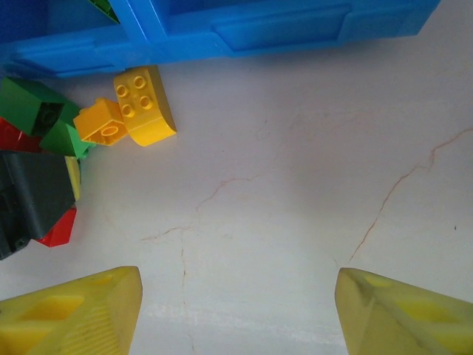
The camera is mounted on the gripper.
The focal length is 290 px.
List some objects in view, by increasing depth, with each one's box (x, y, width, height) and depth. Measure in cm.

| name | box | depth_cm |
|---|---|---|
| black plastic part | [0, 151, 75, 109] | 18.3 |
| blue plastic bin | [0, 0, 440, 78] | 19.6 |
| yellow toy block | [65, 157, 16, 44] | 20.8 |
| yellow toy block | [74, 98, 53, 48] | 21.0 |
| yellow toy block | [114, 66, 62, 80] | 21.0 |
| green toy block | [0, 77, 67, 59] | 21.9 |
| green toy block | [40, 101, 55, 57] | 22.2 |

